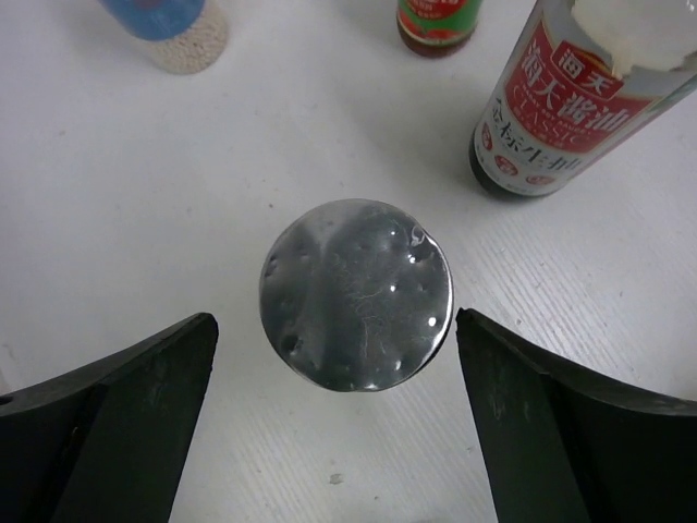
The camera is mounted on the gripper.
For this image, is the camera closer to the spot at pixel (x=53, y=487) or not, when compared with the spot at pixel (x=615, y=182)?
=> yes
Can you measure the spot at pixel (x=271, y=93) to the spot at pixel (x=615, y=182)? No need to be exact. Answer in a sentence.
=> Measured in 3D, the distance from the spot at pixel (x=271, y=93) to the spot at pixel (x=615, y=182) is 230 millimetres.
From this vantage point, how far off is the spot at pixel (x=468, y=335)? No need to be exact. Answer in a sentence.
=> From the viewpoint of this photo, the spot at pixel (x=468, y=335) is 134 millimetres away.
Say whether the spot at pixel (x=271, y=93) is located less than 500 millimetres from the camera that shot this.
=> yes
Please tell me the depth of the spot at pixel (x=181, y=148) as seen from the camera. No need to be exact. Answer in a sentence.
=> Relative to the camera, the spot at pixel (x=181, y=148) sits at a depth of 294 millimetres.
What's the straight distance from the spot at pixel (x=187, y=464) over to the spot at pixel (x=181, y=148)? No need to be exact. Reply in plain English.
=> Straight-line distance, the spot at pixel (x=187, y=464) to the spot at pixel (x=181, y=148): 207 millimetres.
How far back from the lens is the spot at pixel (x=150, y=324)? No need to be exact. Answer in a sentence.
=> The depth of the spot at pixel (x=150, y=324) is 281 millimetres.
